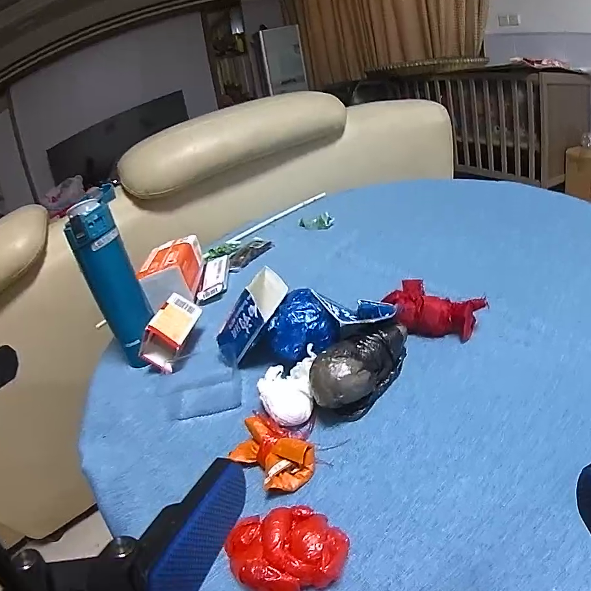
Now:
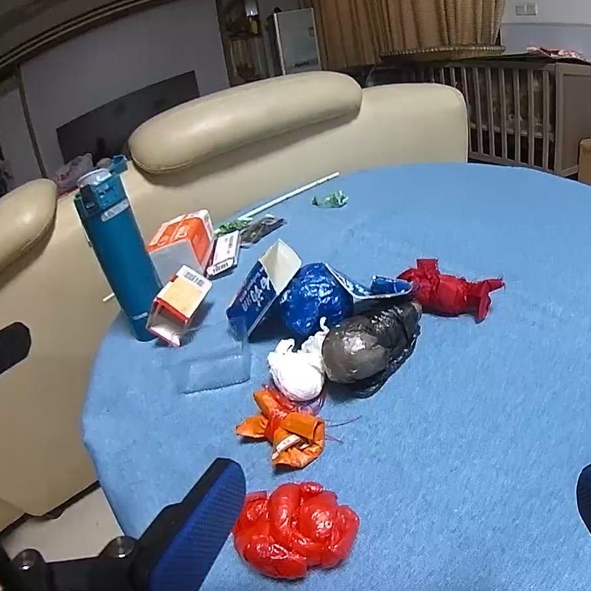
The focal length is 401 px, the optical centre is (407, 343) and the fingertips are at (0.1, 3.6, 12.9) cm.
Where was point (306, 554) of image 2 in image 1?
[299, 575]
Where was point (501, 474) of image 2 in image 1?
[487, 492]
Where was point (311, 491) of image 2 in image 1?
[302, 515]
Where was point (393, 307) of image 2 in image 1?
[378, 331]
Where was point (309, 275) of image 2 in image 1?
[296, 301]
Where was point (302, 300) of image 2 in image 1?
[289, 326]
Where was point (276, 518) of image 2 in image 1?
[269, 542]
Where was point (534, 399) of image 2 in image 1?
[518, 417]
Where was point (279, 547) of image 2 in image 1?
[272, 569]
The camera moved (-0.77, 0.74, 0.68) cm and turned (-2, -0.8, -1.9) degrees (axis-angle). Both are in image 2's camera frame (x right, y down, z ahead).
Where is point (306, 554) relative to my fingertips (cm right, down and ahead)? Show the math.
Same point in image 1: (299, 575)
Lens distortion: too large to triangulate
Estimated depth ≈ 19.2 cm
Right of the camera ≈ -5.5 cm
Down from the camera ≈ 11.5 cm
From the fingertips = (right, down, depth) - fingertips = (-5.5, 11.5, 19.2) - (0.1, 3.6, 12.9) = (-5.6, 7.9, 6.3) cm
Between the fingers? no
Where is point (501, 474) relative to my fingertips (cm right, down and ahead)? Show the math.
Same point in image 1: (487, 492)
Lens distortion: small
Corrected for the turn = (487, 492) rotated by (2, 0.8, 1.9) degrees = (487, 479)
Disparity in x = 487 - 501 = -14 px
Pixels from centre = 487 - 407 = 80 px
Depth = (focal length × move right - pixels from centre × move ahead) / disparity = (401 × (-0.77) - 80 × 0.68) / (-14) = (-308.77 - 54.4) / (-14) = -363.17 / (-14) = 25.9 cm
Right of the camera ≈ 6.4 cm
Down from the camera ≈ 8.9 cm
From the fingertips = (right, down, depth) - fingertips = (6.4, 8.9, 25.9) - (0.1, 3.6, 12.9) = (6.3, 5.3, 13.0) cm
Between the fingers? no
